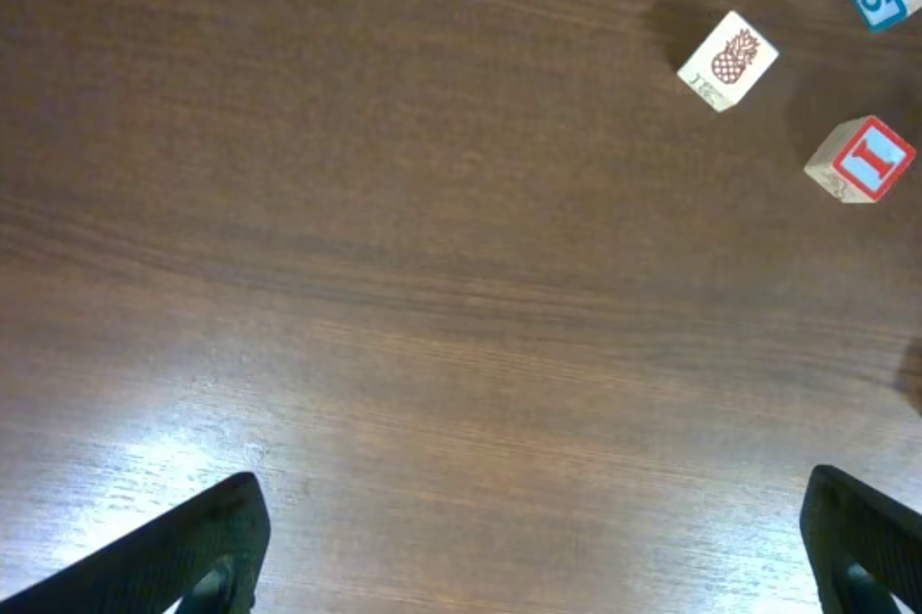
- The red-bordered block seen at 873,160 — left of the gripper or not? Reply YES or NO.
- NO.
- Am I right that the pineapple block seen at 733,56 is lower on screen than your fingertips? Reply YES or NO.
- NO.
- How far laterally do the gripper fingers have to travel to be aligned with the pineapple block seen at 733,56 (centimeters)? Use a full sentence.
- The lateral move that lines the hand up with the pineapple block seen at 733,56 is 9 cm to the right.
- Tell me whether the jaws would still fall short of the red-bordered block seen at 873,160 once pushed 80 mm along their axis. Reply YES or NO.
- YES.
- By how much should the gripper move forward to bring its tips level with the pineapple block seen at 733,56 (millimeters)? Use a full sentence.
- For the fingertips to be even with the pineapple block seen at 733,56, the arm must advance 213 mm.
